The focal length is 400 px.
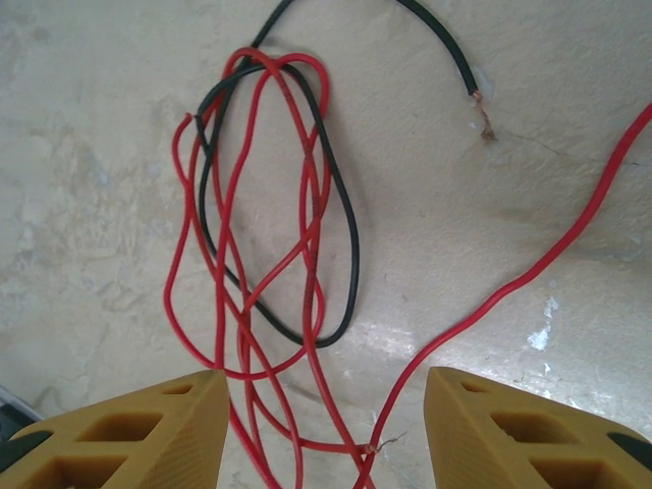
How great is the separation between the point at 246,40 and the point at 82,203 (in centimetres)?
16.5

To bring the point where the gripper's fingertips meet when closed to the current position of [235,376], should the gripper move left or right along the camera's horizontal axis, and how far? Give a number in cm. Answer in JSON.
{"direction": "left", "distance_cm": 4.2}

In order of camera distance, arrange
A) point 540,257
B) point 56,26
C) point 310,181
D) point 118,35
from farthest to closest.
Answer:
point 56,26 > point 118,35 > point 310,181 > point 540,257

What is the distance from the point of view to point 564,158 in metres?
0.124

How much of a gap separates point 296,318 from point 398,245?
0.062 m

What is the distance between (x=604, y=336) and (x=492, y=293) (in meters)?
0.035

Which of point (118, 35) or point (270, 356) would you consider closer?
point (270, 356)

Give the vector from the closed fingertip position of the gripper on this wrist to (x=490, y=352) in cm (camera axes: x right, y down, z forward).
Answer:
(6.0, 0.6, 5.1)

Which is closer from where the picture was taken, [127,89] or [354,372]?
[354,372]

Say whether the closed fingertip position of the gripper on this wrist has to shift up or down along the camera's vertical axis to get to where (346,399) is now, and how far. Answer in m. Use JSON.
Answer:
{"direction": "down", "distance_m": 0.037}

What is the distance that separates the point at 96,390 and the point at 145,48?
0.238m

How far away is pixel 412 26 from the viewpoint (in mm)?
141

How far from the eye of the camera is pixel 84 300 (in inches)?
11.09

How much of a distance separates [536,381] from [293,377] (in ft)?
0.347

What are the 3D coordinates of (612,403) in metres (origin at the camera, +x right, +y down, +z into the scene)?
(0.093, 0.052, 0.128)

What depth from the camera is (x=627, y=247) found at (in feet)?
0.392

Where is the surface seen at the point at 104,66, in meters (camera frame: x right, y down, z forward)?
(-0.127, -0.102, 0.231)

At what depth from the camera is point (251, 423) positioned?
20.2cm

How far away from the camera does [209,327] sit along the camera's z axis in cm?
21.9

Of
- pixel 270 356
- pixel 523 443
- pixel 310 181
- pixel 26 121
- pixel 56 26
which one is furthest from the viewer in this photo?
pixel 26 121

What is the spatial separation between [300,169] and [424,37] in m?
0.070

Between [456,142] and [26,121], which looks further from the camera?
[26,121]

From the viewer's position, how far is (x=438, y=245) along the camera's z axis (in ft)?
0.486

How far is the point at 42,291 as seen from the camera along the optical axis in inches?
12.28

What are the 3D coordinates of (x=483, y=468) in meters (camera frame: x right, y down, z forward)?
(0.025, 0.035, 0.062)

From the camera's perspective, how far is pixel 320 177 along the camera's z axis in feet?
0.557

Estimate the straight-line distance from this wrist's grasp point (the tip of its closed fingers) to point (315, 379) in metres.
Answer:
0.099
